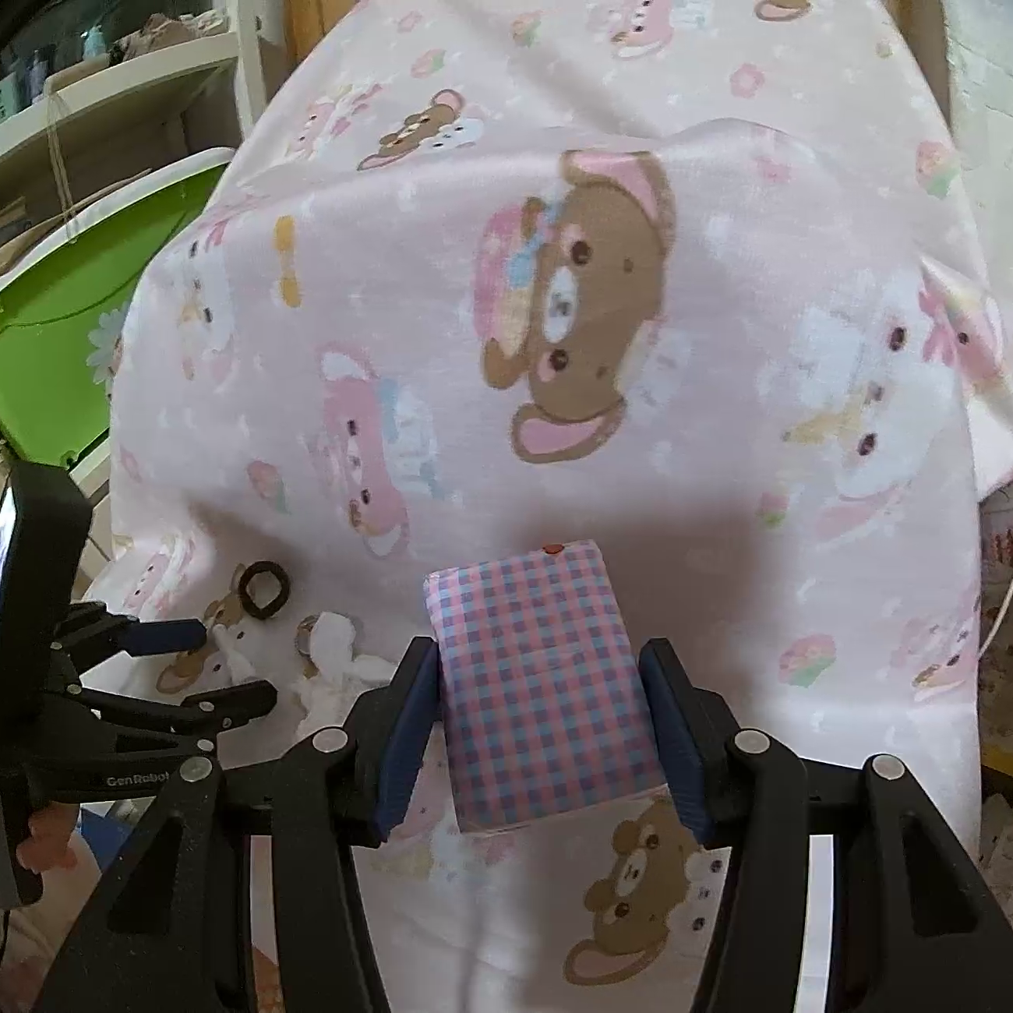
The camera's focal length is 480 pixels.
The pink cartoon cloth seen at x=517, y=279 is at a depth of 4.5 inches.
To fit around the plaid pack seen at x=543, y=698, the fingers should spread 1.9 inches.
